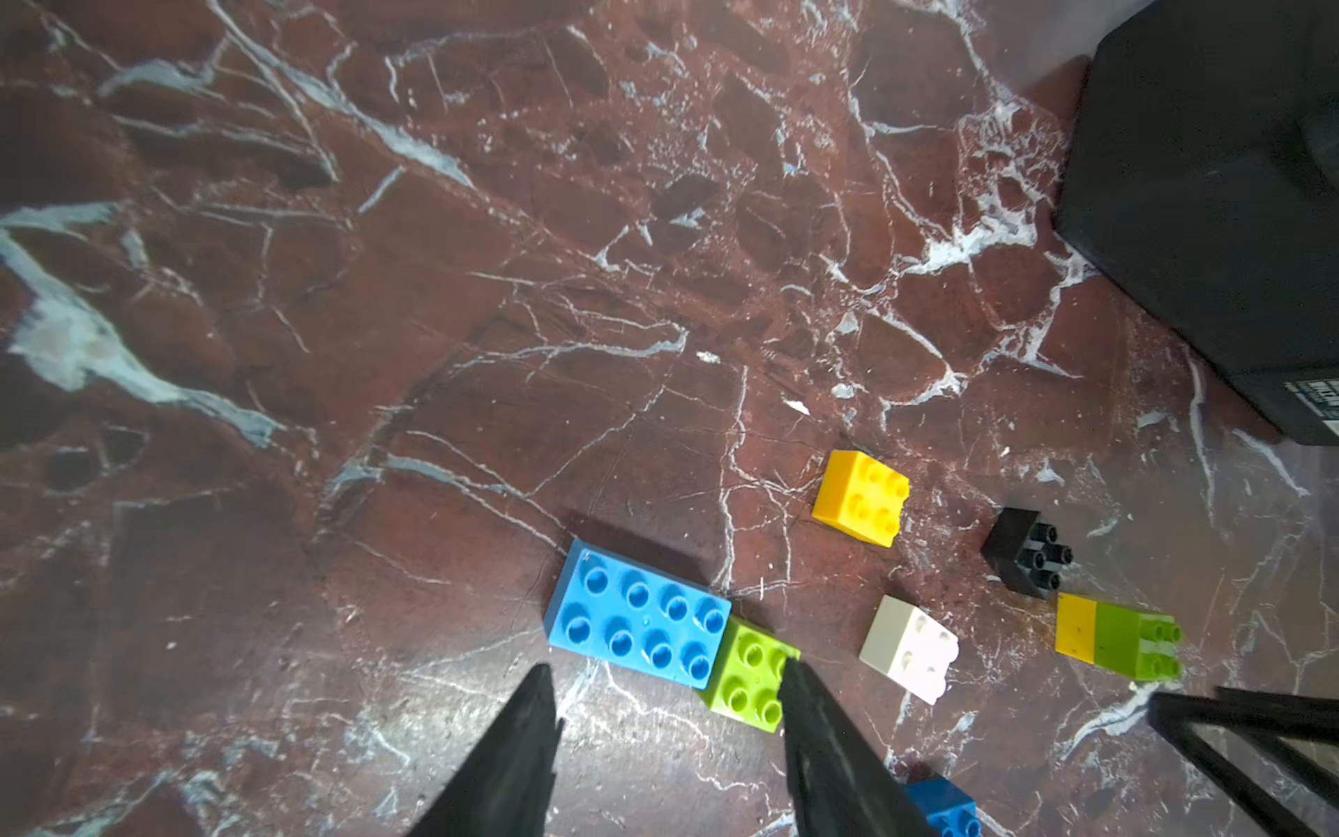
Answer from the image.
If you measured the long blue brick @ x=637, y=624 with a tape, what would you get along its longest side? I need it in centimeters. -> Around 6.6 centimeters
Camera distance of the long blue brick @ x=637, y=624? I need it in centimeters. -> Around 16.9 centimeters
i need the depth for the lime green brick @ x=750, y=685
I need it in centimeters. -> Around 18.4 centimeters
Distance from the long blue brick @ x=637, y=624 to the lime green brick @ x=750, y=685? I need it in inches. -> Around 2.1 inches
